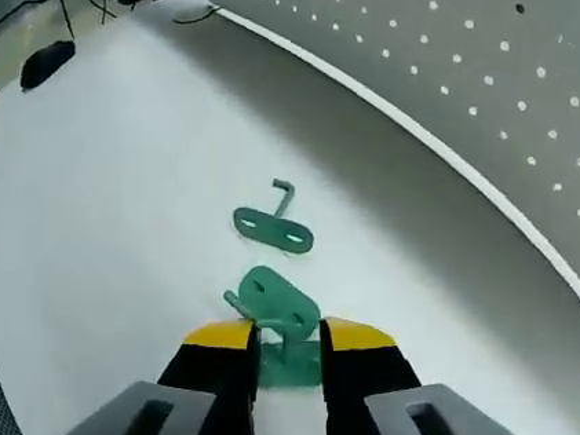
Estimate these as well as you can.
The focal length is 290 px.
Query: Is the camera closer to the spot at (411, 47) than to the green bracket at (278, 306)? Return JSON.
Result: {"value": false}
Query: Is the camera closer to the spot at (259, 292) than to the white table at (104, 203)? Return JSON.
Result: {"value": true}
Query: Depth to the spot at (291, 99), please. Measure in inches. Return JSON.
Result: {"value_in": 8.8}
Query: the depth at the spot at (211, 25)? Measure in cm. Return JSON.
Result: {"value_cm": 29.8}
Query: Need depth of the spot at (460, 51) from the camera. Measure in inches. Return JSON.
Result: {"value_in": 5.3}
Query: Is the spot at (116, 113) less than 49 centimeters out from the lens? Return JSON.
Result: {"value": true}
